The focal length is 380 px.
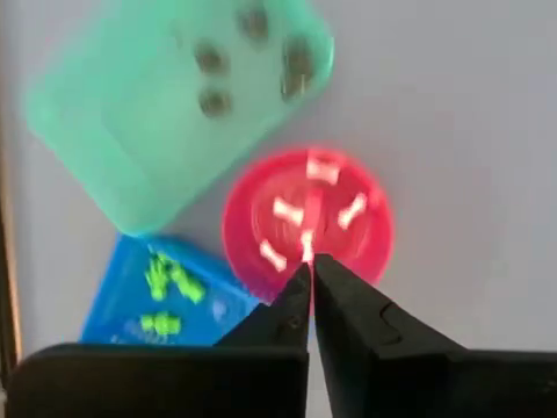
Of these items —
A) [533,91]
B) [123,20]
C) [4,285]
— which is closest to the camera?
[533,91]

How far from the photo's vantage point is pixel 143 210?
28.2 cm

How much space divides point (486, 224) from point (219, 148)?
21.2 centimetres

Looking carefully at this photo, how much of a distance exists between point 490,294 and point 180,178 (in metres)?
0.262

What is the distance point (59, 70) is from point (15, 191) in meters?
0.118

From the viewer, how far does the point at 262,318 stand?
0.069 m

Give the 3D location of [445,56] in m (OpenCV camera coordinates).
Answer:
(0.116, -0.107, 0.265)

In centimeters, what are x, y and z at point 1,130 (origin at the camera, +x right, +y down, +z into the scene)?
(-24.5, -6.9, 32.5)

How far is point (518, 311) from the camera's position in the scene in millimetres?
293

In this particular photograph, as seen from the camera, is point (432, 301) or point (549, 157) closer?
point (549, 157)

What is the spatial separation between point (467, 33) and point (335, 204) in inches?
5.86

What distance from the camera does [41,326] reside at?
35.6 centimetres

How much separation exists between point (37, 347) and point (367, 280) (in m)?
0.327

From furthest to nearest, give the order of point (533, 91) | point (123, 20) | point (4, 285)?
point (4, 285)
point (123, 20)
point (533, 91)

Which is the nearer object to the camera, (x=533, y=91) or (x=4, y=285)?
(x=533, y=91)

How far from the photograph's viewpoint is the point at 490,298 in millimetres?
294

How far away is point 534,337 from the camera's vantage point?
0.968 ft

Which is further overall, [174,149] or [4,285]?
[4,285]

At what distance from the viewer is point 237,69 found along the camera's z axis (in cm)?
28.6

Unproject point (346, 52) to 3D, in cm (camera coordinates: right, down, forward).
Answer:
(4.9, -11.3, 27.4)

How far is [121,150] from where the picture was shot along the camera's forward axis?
309 mm

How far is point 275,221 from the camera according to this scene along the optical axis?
0.298m

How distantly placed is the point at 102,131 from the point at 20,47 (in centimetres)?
10.1
